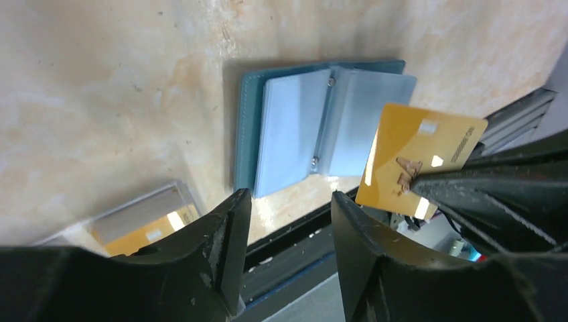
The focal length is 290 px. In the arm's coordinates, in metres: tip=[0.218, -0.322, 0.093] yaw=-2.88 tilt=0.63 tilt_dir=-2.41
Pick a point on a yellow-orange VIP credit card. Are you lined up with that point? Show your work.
Yellow-orange VIP credit card: at (424, 141)
Going straight down, the gripper lands at: (235, 142)
Error right in the image ≈ 0.083 m
Error up in the image ≈ 0.016 m
Image right, in the arm's axes = (cos(yaw), sin(yaw)) = (cos(-2.88), sin(-2.88)) = (-0.966, -0.259)
Image up, in the arm's axes = (-sin(yaw), cos(yaw)) = (0.259, -0.966)
Move = error right × image right + error up × image up = 0.083 × (-0.966, -0.259) + 0.016 × (0.259, -0.966) = (-0.076, -0.037) m
New position = tip + move = (0.218, -0.322) + (-0.076, -0.037) = (0.142, -0.359) m
Distance to move = √((-0.076)² + (-0.037)²) = 0.085 m
Lined up (within 0.02 m)? 0.085 ≥ 0.02, so no
